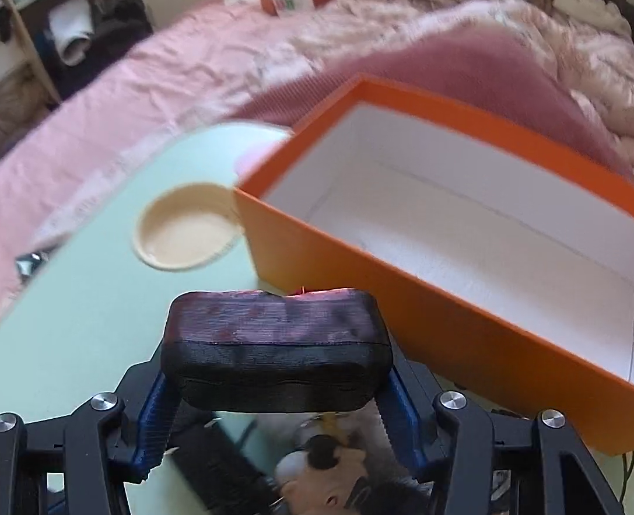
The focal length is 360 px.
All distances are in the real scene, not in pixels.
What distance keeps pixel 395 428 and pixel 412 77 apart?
26.5cm

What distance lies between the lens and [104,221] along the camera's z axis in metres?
0.230

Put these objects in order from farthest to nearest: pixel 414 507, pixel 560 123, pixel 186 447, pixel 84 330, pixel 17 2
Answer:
1. pixel 17 2
2. pixel 560 123
3. pixel 84 330
4. pixel 186 447
5. pixel 414 507

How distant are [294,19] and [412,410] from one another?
101.1cm

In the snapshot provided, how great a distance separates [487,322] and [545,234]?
0.136m

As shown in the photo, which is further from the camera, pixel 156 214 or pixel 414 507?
pixel 156 214

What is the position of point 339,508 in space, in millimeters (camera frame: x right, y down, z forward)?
(10, 87, 103)

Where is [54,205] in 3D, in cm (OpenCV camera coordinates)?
(-44.5, -8.4, 48.9)

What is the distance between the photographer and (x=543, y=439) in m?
0.063

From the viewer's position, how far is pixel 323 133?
0.642 feet

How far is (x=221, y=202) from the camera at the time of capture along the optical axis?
0.788 ft

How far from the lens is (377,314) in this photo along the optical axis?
9.7 cm

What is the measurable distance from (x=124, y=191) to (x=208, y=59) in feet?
2.053

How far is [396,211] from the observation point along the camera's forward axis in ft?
0.729

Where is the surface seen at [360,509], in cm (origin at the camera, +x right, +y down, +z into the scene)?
(1.8, 8.9, 10.4)

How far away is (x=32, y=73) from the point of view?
115.6 centimetres

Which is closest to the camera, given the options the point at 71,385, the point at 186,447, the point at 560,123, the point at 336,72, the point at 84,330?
the point at 186,447

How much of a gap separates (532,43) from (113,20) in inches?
65.76

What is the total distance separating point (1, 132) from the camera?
3.743 feet

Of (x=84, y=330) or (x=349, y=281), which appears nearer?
(x=349, y=281)

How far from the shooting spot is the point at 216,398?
3.54 inches

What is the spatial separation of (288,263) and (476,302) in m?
0.106
